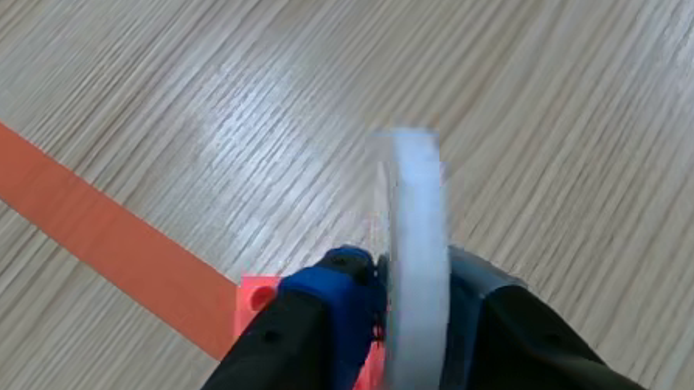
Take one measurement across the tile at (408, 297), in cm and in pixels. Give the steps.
Real span ≈ 1.2 cm
Opposite edges: (386, 297), (448, 299)
Apparent span = √((448 − 386)² + (299 − 297)²) = 62 px
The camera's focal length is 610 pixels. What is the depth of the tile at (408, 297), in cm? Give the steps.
Depth = focal length × real span / apparent span = 610 × 1.2 / 62 = 11.8 cm
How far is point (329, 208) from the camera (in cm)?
18.5
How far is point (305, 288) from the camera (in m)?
0.132
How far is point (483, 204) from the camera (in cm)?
17.8
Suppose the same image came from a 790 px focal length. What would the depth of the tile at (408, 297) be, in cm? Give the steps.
Depth = focal length × real span / apparent span = 790 × 1.2 / 62 = 15.3 cm
